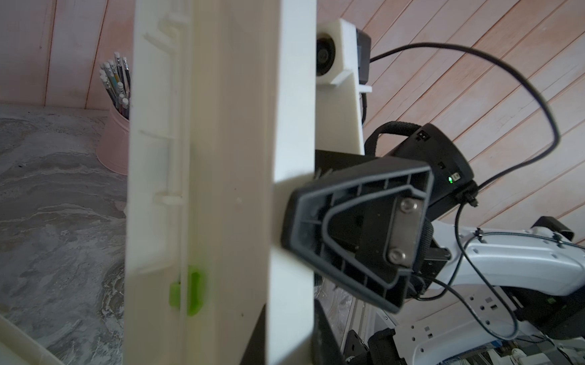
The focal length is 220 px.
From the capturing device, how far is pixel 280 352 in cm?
6.7

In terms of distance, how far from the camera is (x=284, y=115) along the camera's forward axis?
71 mm

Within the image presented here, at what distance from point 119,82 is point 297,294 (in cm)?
39.0

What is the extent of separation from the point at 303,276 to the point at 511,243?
321 millimetres

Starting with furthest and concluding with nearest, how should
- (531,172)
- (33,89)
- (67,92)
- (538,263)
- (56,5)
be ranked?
(531,172) → (67,92) → (33,89) → (56,5) → (538,263)

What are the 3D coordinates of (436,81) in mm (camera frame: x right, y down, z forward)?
(367, -240, 574)

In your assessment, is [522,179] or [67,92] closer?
[67,92]

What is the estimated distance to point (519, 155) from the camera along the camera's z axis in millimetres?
549

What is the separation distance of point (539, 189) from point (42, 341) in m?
0.951

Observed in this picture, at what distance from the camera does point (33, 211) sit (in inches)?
11.97

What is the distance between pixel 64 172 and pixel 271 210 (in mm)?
462

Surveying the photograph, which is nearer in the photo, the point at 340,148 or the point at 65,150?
the point at 340,148

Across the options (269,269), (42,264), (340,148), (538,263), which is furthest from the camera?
(42,264)

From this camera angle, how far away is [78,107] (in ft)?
1.517

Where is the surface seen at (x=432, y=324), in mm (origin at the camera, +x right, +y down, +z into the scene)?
(259, 246, 414)

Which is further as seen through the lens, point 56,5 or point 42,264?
point 56,5

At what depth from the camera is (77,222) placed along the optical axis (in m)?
0.330

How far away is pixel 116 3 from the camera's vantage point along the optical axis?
38.5 cm

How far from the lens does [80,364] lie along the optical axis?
0.813 feet

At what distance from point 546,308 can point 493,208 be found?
383mm

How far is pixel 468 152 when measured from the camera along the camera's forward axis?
58.5 centimetres

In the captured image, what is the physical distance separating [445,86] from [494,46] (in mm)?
116

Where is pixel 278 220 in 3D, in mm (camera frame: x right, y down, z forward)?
(-5, 12, 73)
